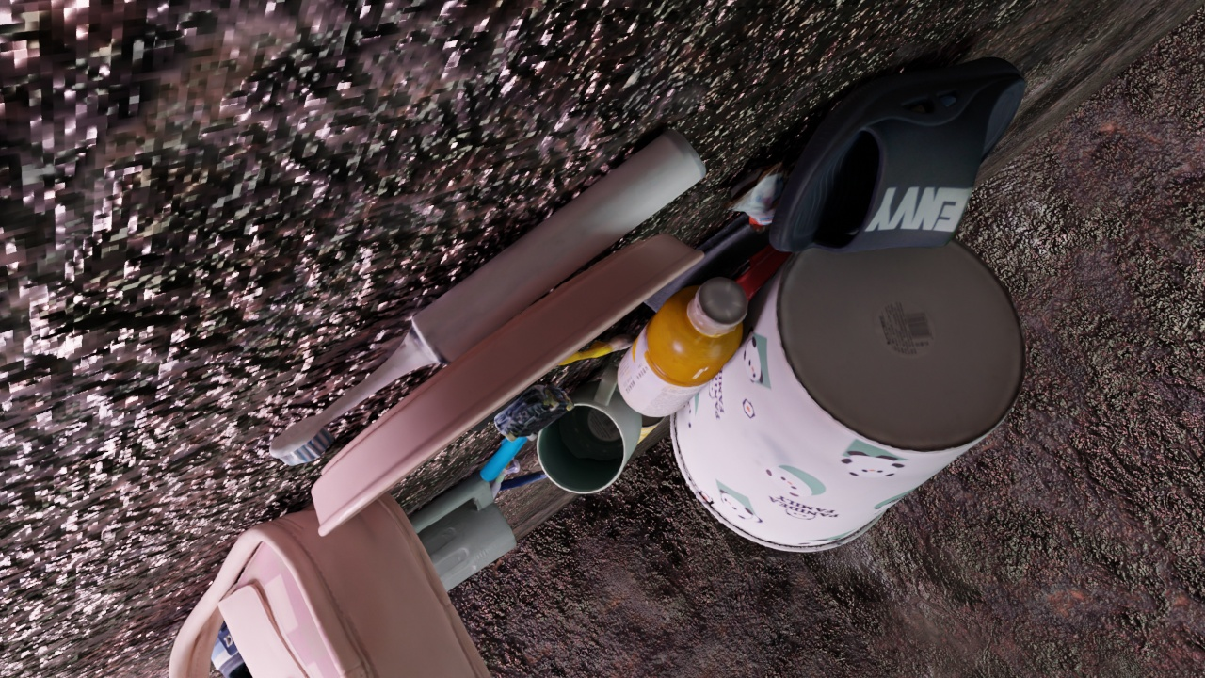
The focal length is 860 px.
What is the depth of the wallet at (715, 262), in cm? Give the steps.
Opposite edges: (745, 217), (652, 310)
True span: about 10.2 cm
Span in the image = sqrt((745 - 652)^2 + (310 - 217)^2) = 132 px
Distance from the camera = focal length * true span / span in the image = 860 * 10.2 / 132 = 66.5 cm
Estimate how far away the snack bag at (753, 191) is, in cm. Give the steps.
Opposite edges: (778, 161), (757, 230)
True span: about 4.6 cm
Span in the image = sqrt((778 - 757)^2 + (230 - 161)^2) = 72 px
Distance from the camera = focal length * true span / span in the image = 860 * 4.6 / 72 = 54.9 cm
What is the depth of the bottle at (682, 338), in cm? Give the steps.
Opposite edges: (738, 283), (629, 407)
True span: about 12.9 cm
Span in the image = sqrt((738 - 629)^2 + (407 - 283)^2) = 165 px
Distance from the camera = focal length * true span / span in the image = 860 * 12.9 / 165 = 67.2 cm
